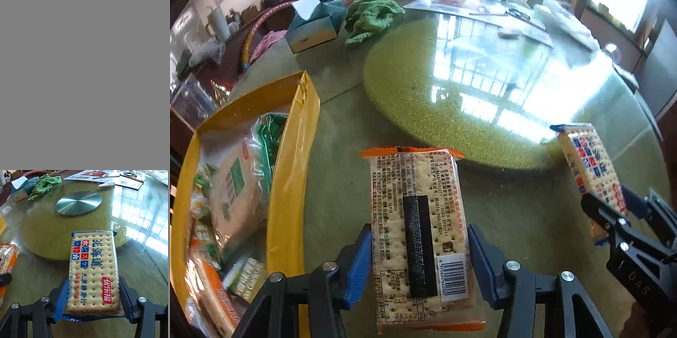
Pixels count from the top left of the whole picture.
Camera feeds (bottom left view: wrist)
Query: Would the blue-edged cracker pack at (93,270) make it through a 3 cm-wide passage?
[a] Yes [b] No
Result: b
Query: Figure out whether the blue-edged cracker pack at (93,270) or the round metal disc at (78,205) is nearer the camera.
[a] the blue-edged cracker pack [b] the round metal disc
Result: a
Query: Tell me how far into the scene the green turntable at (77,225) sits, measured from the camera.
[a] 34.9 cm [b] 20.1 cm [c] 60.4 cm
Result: b
